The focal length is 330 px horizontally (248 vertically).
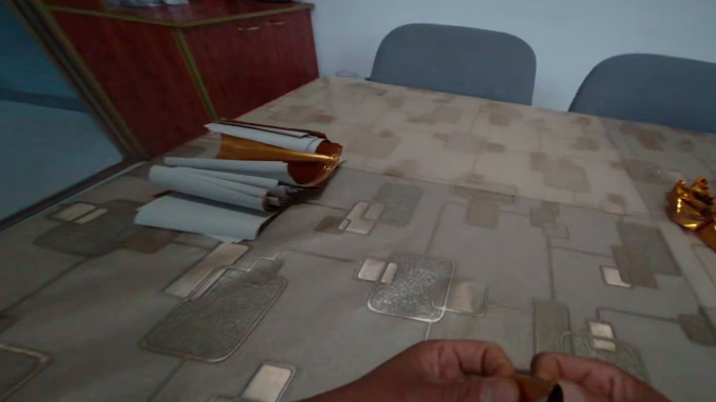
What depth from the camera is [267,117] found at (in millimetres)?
599

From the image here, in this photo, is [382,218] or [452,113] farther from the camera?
[452,113]

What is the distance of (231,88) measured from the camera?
134.6cm

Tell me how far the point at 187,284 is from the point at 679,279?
0.464m

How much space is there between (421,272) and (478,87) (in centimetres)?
61.3

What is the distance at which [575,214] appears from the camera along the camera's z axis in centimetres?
37.1

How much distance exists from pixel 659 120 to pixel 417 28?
0.633m

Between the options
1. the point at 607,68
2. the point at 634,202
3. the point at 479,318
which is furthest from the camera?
the point at 607,68

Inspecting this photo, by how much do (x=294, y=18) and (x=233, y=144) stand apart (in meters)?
1.439

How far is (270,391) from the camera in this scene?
0.895ft

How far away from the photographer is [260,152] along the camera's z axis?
0.451 metres

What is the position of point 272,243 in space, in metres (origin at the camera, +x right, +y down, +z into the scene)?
(-0.077, 0.052, 0.376)

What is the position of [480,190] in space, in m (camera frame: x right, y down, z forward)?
(0.160, -0.016, 0.422)

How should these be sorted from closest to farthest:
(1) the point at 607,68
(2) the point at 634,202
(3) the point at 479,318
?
(3) the point at 479,318 → (2) the point at 634,202 → (1) the point at 607,68

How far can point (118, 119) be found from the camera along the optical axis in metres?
1.461

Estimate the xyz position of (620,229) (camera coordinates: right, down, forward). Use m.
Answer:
(0.313, 0.054, 0.347)

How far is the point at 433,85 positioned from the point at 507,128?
26.7 centimetres

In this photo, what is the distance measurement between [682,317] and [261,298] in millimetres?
376

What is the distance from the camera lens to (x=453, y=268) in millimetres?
332

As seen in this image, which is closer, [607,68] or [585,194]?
[585,194]

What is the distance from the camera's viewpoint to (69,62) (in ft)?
4.266

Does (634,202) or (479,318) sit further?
(634,202)

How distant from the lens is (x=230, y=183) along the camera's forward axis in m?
0.365
